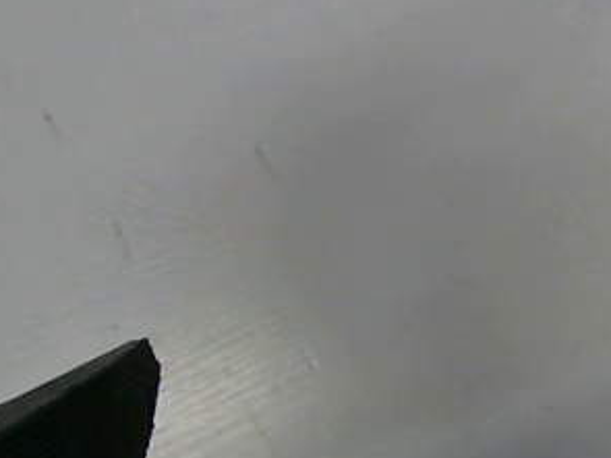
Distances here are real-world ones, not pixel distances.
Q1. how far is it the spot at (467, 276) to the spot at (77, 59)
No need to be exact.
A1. About 18 cm

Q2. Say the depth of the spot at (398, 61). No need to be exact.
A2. About 35 cm

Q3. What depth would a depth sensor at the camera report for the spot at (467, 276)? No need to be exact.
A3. About 33 cm

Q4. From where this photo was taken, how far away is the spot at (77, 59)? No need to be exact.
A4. About 35 cm

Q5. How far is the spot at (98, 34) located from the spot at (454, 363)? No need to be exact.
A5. About 20 cm

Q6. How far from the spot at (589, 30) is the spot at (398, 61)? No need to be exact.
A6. About 9 cm

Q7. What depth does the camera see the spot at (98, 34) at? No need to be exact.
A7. About 36 cm

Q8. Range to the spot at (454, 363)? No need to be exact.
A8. About 32 cm

